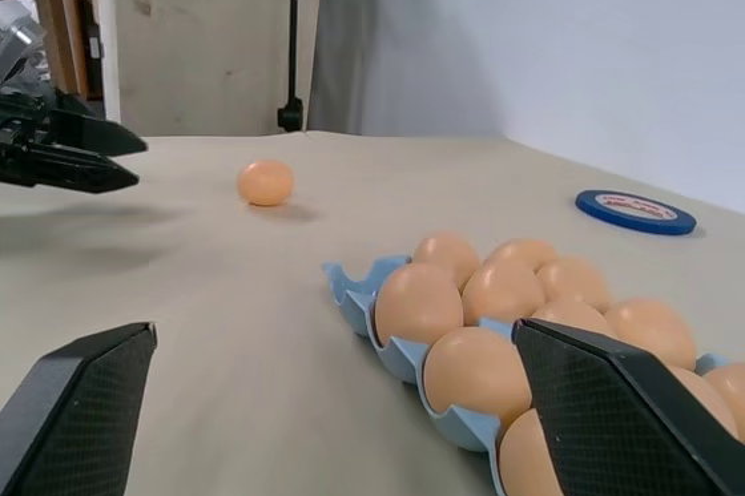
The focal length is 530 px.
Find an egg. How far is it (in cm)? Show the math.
Pixel: (418, 302)
Opposite edges: (375, 304), (462, 304)
Span in the image = 462 - 375 = 87 px
True span ≈ 4.2 cm
Depth = focal length * true span / span in the image = 530 * 4.2 / 87 = 25.6 cm
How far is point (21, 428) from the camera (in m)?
0.063
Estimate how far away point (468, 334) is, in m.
0.223
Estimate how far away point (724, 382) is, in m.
0.213
